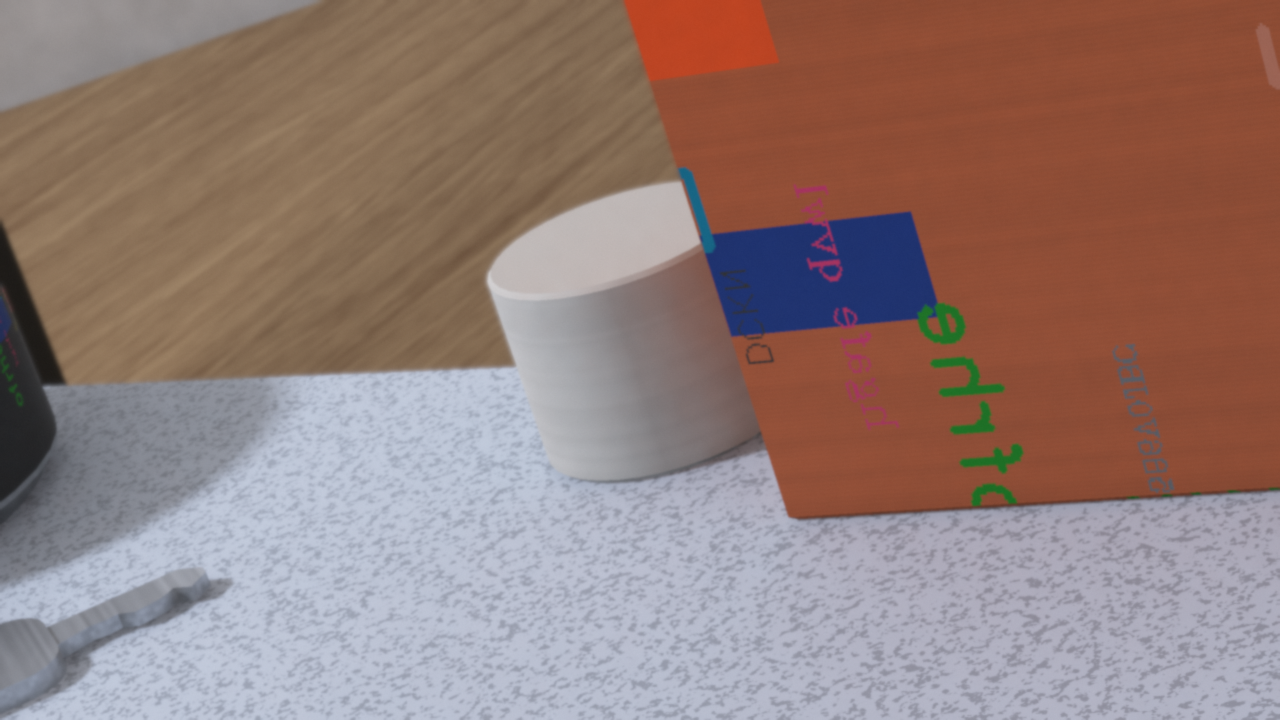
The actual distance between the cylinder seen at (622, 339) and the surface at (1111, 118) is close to 92 millimetres.
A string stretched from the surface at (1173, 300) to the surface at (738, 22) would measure 62 millimetres.
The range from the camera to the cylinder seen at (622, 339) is 453 millimetres.
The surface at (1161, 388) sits 399 millimetres from the camera.
